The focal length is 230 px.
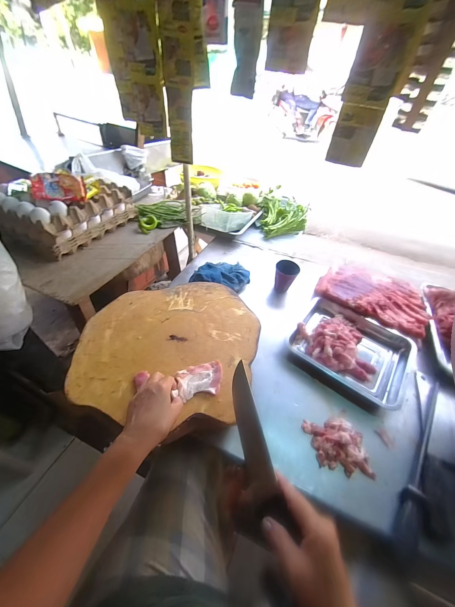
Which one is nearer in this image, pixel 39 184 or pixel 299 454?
pixel 299 454

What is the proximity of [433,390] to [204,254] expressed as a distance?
0.838 meters

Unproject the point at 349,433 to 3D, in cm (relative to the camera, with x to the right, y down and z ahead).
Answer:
(26.7, 28.3, 49.6)

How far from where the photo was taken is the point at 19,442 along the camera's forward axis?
1.058 metres

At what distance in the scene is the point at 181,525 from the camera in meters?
0.419

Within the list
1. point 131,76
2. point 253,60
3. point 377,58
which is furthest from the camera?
point 131,76

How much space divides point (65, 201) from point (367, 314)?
91.7 centimetres

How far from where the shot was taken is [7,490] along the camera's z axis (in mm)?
943

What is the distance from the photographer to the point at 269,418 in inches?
21.11

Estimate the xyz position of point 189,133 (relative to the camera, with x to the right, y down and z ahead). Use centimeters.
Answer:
(-9.8, -44.5, 62.1)

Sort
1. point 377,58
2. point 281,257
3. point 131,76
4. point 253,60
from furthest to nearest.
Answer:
point 281,257
point 131,76
point 253,60
point 377,58

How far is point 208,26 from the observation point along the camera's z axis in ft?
1.552

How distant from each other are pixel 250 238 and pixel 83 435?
1.145 meters

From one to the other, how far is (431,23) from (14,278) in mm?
910

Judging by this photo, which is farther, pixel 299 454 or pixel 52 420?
pixel 52 420

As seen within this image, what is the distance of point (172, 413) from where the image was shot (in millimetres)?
381

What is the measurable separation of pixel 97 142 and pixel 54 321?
1311 millimetres

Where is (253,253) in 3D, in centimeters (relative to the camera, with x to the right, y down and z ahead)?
(11.3, -21.0, 98.3)

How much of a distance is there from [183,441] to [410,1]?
876mm

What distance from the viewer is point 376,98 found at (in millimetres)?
452

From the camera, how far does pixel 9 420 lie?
3.387 feet

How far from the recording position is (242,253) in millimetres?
975

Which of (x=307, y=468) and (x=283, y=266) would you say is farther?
(x=283, y=266)
